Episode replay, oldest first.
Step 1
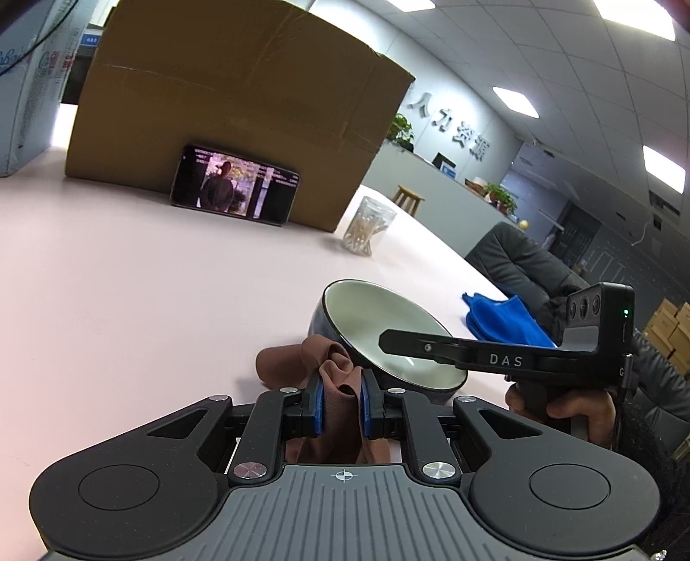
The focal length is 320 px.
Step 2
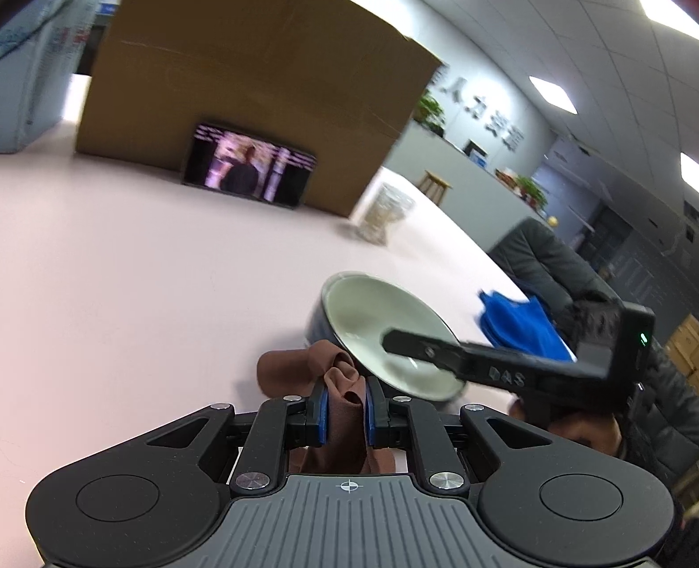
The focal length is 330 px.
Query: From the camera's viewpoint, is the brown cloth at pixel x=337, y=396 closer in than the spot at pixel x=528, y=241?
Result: yes
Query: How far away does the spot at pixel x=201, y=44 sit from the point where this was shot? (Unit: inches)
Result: 10.6 inches
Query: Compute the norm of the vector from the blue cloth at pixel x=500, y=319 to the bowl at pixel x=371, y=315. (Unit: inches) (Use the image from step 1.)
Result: 12.5 inches
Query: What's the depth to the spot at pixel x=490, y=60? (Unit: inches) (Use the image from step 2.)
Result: 151.0 inches
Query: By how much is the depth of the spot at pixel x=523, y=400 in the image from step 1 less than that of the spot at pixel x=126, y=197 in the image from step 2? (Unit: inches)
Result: 1.9 inches
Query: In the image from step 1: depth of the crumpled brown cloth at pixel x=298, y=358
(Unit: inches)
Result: 5.8 inches
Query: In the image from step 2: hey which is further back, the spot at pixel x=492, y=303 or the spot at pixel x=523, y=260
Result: the spot at pixel x=523, y=260
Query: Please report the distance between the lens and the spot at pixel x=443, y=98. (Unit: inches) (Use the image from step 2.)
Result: 161.3 inches
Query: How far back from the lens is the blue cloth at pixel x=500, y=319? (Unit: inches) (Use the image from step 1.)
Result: 18.5 inches
